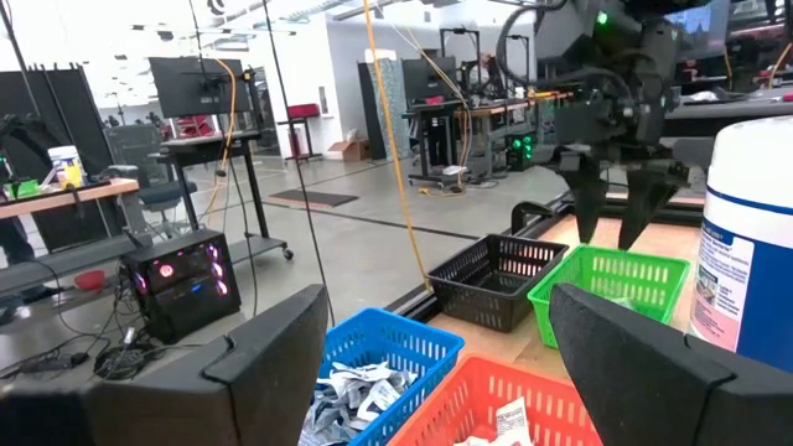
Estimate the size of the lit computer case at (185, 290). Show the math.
Actual size ≈ 45.2 cm
Endpoints: (169, 240), (198, 329)
Size in the image = √((198 - 169)² + (329 - 240)²) = 94 px
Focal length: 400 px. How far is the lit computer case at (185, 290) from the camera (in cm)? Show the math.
Distance from the camera = focal length × actual size / size in the image = 400 × 45.2 / 94 = 192.3 cm
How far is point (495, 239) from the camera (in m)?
0.537
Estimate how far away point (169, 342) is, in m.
1.848
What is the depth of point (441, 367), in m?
0.292
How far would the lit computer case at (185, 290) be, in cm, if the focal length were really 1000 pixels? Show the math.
Distance from the camera = focal length × actual size / size in the image = 1000 × 45.2 / 94 = 480.9 cm
